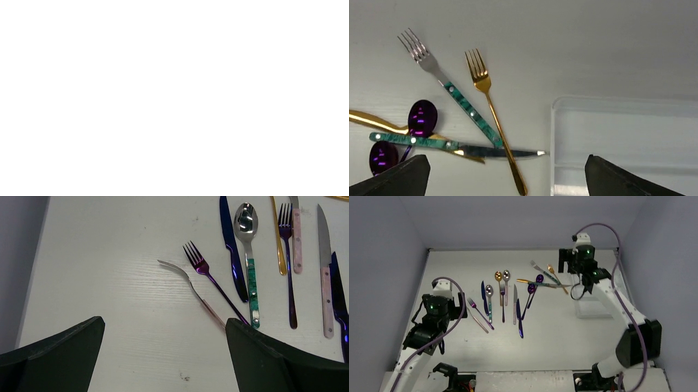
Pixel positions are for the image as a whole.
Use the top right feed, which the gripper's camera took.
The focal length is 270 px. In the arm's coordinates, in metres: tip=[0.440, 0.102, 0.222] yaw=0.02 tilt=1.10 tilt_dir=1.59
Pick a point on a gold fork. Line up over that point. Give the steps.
Gold fork: pixel (483, 82)
Where the gripper would land: (506, 179)
Offset right in the image ≈ -0.031 m
Offset up in the image ≈ 0.133 m
Image right, in the arm's axes = (cos(yaw), sin(yaw)) = (cos(0.02), sin(0.02)) = (1.000, 0.020)
Image up, in the arm's axes = (-sin(yaw), cos(yaw)) = (-0.020, 1.000)
Move = offset right * image right + offset up * image up = -0.031 * (1.000, 0.020) + 0.133 * (-0.020, 1.000) = (-0.034, 0.132) m
Goal = tip + move = (0.440, 0.102) + (-0.034, 0.132) = (0.406, 0.234) m
Distance to move = sqrt((-0.034)^2 + 0.132^2) = 0.136 m
Lined up before the move (within 0.02 m)? 0.136 >= 0.02, so no
